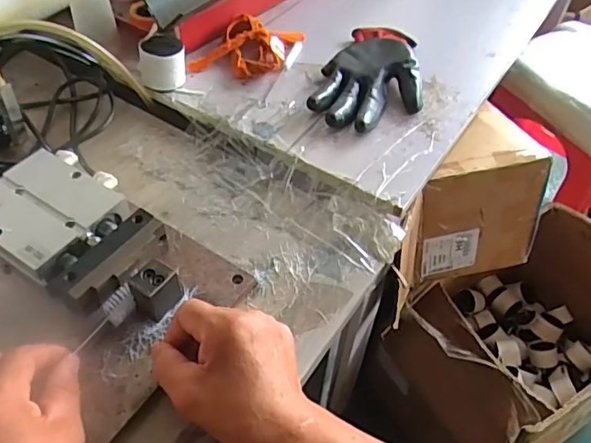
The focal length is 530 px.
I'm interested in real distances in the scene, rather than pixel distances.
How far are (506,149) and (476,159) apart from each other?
6.8cm

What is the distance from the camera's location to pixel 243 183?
549 mm

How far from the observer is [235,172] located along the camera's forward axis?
55.9 centimetres

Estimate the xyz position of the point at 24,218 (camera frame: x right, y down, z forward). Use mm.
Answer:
(-231, -3, 451)

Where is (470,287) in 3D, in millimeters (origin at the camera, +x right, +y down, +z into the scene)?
(388, 147, 1166)

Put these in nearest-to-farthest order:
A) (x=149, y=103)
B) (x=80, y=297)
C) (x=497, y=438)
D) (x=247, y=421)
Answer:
(x=247, y=421)
(x=80, y=297)
(x=149, y=103)
(x=497, y=438)

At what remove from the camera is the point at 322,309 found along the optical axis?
17.96 inches

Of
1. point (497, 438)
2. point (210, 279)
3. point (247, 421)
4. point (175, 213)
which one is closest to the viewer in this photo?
point (247, 421)

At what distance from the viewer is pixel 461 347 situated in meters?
0.85

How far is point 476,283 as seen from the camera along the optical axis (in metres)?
1.16

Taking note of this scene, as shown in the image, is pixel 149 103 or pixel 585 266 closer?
pixel 149 103

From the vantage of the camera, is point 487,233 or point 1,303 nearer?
point 1,303

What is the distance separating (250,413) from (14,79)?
54.0cm

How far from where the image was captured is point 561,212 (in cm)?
103.7

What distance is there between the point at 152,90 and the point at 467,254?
53.5cm

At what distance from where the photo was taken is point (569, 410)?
30.40 inches

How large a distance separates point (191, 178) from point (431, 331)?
1.644 feet

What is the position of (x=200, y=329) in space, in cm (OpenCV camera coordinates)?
(-6.5, 7.3, 36.0)

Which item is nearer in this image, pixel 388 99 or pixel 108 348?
pixel 108 348

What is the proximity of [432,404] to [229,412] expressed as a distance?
0.65 meters

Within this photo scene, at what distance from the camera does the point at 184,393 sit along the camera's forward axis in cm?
34.9

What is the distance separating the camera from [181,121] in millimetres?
605

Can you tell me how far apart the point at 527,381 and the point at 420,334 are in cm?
29.8
